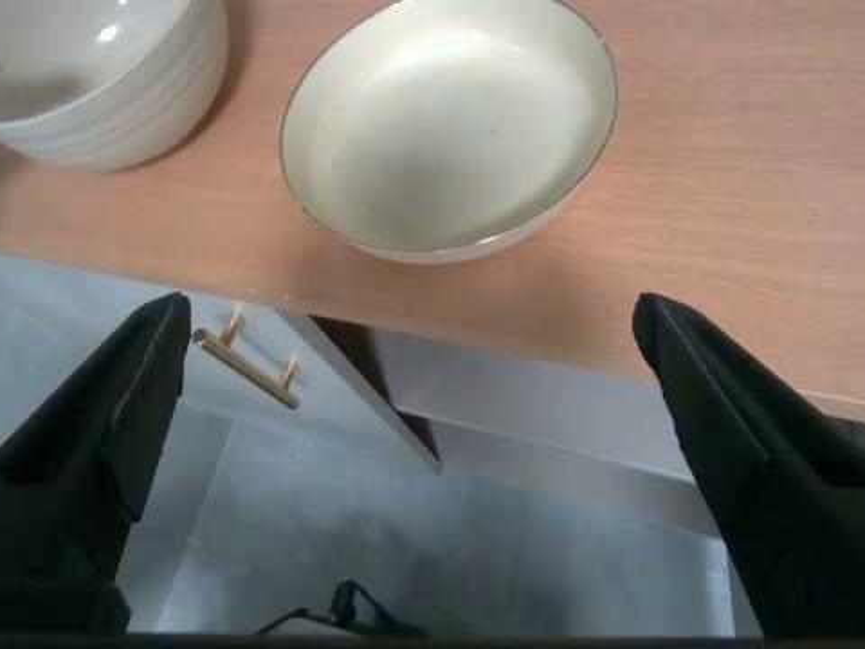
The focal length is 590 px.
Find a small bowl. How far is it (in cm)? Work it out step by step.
Position in the image: (449, 125)
Edges: (283, 131), (611, 131)
Size in pixels = 611 - 283 = 328 px
True size ≈ 15.1 cm
Depth = focal length * true size / size in pixels = 590 * 15.1 / 328 = 27.2 cm
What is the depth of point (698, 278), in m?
0.233
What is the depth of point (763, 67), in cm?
27.6
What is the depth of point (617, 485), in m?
0.780
